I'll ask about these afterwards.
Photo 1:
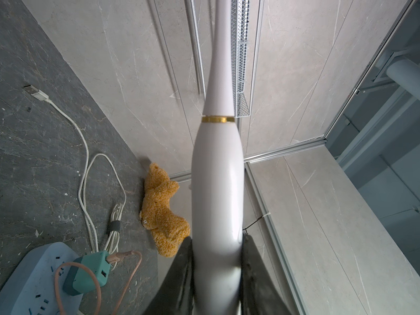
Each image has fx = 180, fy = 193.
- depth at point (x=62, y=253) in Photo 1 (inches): 10
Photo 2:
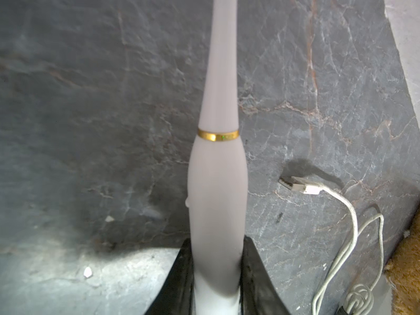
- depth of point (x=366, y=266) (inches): 12
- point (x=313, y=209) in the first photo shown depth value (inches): 30
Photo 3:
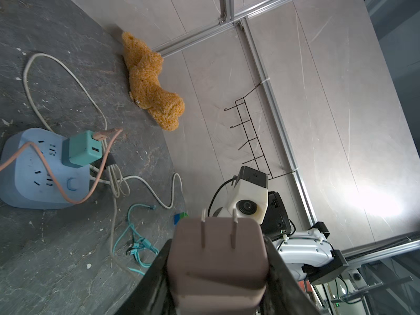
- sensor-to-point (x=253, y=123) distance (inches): 29
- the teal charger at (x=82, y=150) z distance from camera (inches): 10
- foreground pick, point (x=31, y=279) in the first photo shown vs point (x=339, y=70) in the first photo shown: point (x=31, y=279) in the first photo shown
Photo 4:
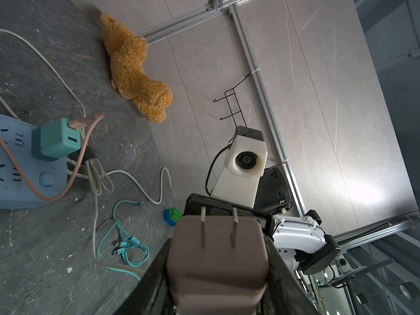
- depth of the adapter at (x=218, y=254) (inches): 3
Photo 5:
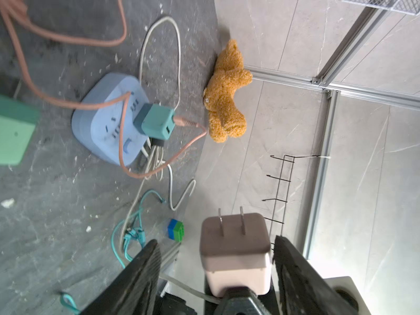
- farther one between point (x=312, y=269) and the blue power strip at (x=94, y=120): blue power strip at (x=94, y=120)
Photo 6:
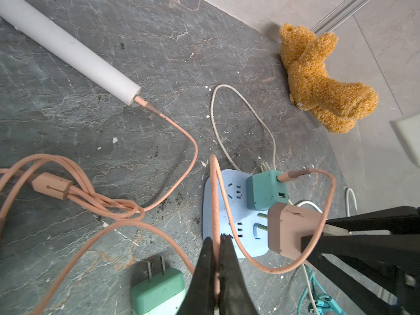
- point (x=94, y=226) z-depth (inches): 6
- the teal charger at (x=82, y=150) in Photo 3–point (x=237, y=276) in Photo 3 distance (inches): 11
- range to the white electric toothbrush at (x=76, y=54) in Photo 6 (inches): 7
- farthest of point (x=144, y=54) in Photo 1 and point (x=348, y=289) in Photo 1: point (x=348, y=289) in Photo 1
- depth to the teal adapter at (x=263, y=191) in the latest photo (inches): 8
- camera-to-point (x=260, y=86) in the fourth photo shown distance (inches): 27
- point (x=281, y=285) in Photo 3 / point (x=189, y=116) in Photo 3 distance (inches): 30
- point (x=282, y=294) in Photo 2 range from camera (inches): 7
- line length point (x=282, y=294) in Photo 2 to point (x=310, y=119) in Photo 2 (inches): 6
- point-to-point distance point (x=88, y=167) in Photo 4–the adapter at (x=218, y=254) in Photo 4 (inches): 14
